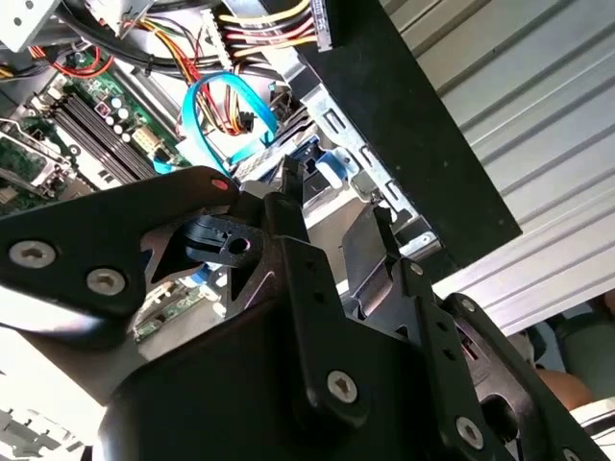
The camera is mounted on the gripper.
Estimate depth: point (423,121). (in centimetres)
16.6 centimetres
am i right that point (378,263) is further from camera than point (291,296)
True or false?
true
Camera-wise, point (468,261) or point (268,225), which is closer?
point (268,225)
